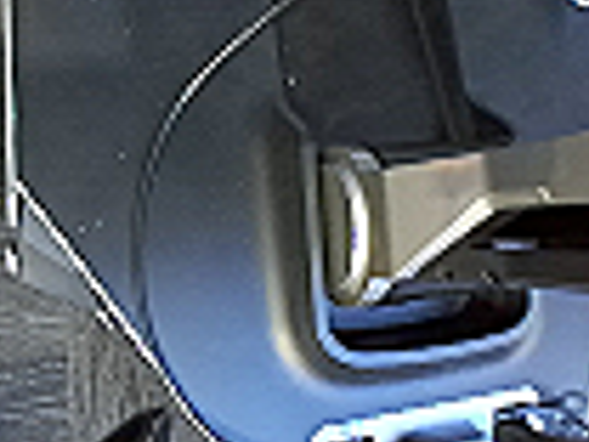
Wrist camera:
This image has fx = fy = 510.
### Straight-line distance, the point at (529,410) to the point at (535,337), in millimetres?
67 mm

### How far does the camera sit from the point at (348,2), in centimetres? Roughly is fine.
54 cm

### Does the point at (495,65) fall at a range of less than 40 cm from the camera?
No

